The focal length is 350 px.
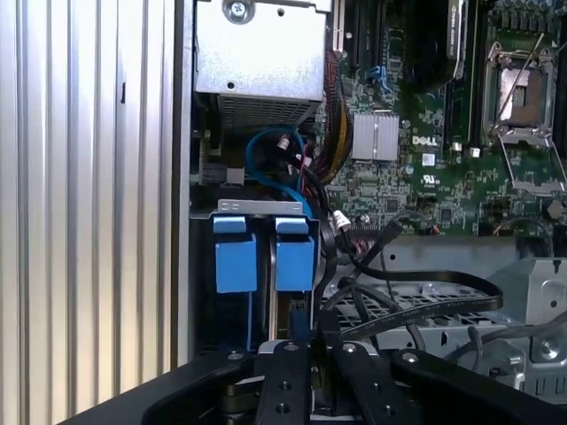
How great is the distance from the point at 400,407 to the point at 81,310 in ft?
1.049

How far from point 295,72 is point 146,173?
0.664ft

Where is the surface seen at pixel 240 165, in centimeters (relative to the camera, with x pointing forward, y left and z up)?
(23.6, 2.9, 3.4)

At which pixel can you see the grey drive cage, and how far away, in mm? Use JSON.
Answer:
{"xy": [261, 207], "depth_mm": 180}

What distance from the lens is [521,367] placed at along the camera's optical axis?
0.208 meters

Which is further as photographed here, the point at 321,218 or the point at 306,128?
the point at 306,128

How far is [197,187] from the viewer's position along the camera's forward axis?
0.658 feet

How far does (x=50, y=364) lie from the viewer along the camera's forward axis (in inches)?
12.37

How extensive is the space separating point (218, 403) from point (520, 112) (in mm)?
387

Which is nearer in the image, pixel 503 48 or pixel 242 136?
pixel 242 136

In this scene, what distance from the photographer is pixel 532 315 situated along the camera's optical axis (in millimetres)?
274

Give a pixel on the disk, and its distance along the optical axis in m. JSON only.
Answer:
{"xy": [296, 255], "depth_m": 0.184}

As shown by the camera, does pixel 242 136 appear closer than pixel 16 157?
Yes

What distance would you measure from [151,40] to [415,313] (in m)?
0.312

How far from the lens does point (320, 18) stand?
0.554 feet

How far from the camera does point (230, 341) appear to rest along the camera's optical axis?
28.4 cm

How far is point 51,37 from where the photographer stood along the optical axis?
299 millimetres

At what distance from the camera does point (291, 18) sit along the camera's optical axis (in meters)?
0.167

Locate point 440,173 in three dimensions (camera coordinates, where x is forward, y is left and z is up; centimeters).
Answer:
(34.1, -15.3, 4.1)
